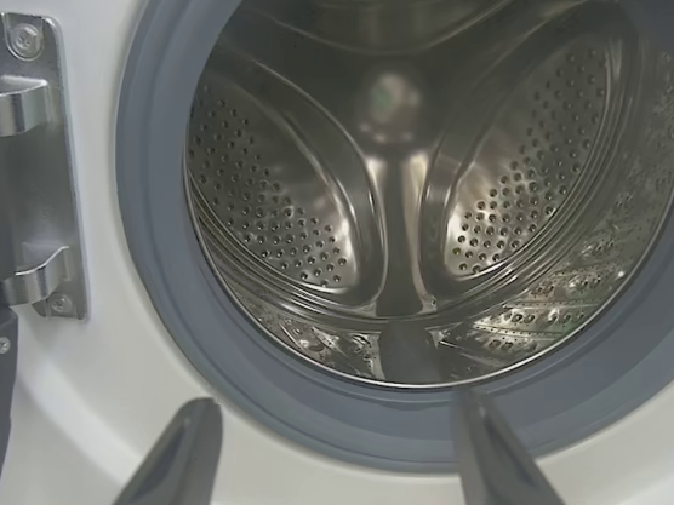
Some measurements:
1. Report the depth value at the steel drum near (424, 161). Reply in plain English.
That's 57.1cm.
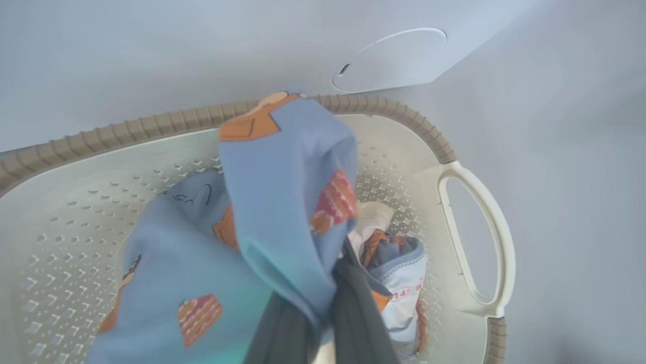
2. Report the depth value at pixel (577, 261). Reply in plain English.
That's 33.2cm.
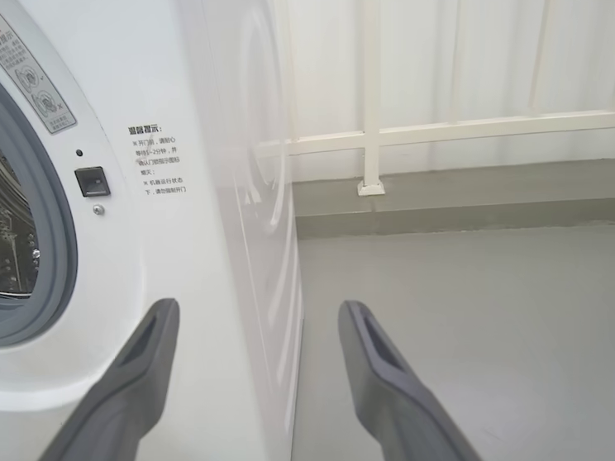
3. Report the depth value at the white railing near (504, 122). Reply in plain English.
That's 98.7cm.
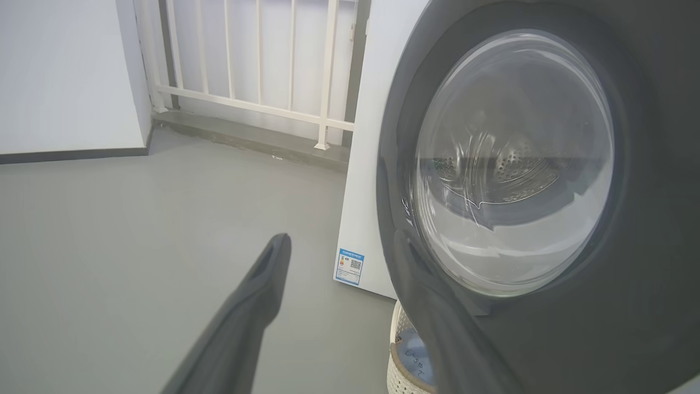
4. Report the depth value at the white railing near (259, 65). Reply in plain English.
That's 128.7cm.
